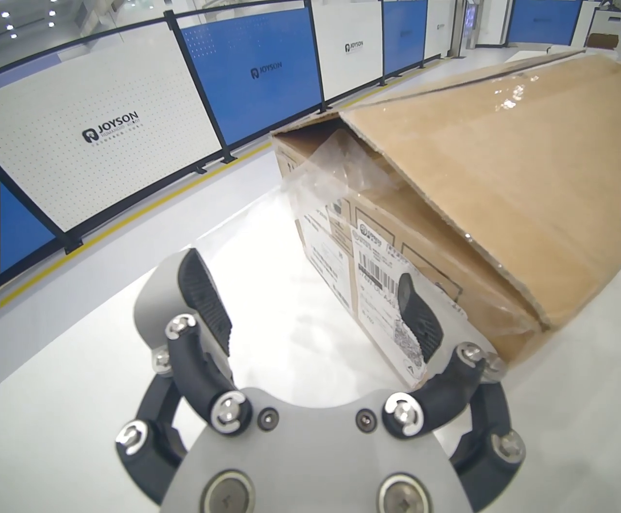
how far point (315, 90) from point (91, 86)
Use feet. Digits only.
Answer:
7.2
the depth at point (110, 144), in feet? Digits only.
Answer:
5.6
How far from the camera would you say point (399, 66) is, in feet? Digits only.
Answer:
11.9
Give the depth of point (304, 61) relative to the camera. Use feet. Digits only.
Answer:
8.2
